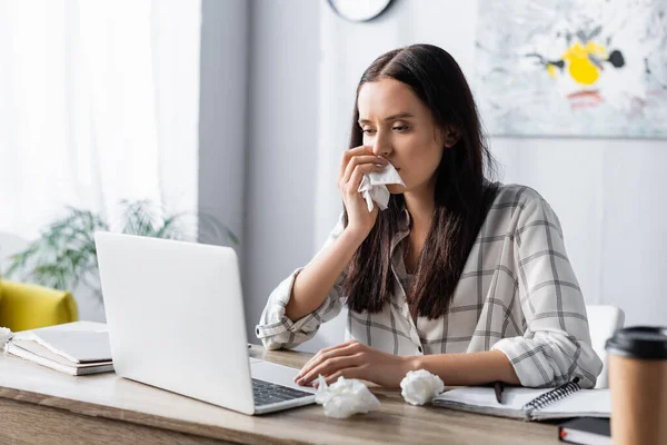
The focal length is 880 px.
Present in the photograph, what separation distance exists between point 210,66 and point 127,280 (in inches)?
95.4

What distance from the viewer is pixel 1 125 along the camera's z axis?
3.19 metres

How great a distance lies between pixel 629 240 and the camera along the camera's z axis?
120 inches

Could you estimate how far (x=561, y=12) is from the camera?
311 centimetres

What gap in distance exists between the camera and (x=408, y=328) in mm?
1787

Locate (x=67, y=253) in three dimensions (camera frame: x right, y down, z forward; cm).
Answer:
(-98, 11, 324)

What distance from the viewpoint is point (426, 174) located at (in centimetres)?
175

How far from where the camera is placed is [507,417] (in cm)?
123

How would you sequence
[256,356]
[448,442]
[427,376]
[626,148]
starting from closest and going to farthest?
1. [448,442]
2. [427,376]
3. [256,356]
4. [626,148]

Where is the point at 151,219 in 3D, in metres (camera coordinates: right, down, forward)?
(-0.73, -0.01, 3.53)

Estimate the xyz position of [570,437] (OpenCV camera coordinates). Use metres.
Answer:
(0.30, 0.27, 1.11)

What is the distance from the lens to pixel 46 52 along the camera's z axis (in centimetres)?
327

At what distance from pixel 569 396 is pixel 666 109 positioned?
191 cm

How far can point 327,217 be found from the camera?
3.66 metres

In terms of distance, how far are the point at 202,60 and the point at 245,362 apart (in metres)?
2.61

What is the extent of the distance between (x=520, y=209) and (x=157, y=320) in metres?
0.77

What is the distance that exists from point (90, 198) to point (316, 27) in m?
1.16

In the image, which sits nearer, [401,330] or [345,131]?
[401,330]

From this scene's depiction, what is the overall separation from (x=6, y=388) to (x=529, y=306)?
2.99 feet

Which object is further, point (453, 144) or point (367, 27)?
point (367, 27)

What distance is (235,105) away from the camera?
3.82m

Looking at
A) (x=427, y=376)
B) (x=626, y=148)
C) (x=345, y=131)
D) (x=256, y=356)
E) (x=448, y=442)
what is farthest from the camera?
(x=345, y=131)
